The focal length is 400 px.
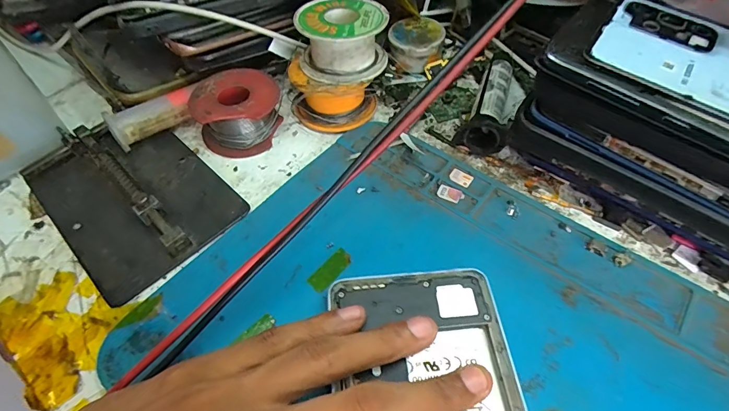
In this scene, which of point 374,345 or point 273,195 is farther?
point 273,195

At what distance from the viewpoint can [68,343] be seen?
17.8cm

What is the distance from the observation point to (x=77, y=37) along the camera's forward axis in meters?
0.251

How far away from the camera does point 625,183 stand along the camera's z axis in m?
0.205

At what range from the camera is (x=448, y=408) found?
143mm

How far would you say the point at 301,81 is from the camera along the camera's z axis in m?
0.236

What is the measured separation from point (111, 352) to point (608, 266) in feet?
0.753

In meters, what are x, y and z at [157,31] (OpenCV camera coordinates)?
(-0.123, -0.103, 0.240)

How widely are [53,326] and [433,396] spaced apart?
17.1 cm

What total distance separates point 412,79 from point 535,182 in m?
0.109

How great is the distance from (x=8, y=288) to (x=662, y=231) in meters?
0.323

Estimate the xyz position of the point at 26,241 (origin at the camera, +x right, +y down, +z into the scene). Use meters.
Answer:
(-0.176, 0.019, 0.209)

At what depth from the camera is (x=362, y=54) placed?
231 millimetres

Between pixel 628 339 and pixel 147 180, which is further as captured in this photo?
pixel 147 180

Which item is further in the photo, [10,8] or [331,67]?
[10,8]

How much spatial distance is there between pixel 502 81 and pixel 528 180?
68 millimetres

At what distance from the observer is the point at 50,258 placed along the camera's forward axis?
20.2 centimetres

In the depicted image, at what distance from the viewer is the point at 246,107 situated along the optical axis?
0.231 meters

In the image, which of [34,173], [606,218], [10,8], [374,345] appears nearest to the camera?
[374,345]

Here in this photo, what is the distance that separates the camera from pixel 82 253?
0.203m

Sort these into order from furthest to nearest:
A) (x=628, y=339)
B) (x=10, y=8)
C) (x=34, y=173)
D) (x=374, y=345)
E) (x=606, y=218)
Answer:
(x=10, y=8) > (x=34, y=173) > (x=606, y=218) > (x=628, y=339) > (x=374, y=345)

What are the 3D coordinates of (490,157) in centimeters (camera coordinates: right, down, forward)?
(7.5, -2.8, 23.8)

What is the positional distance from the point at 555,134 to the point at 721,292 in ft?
0.342
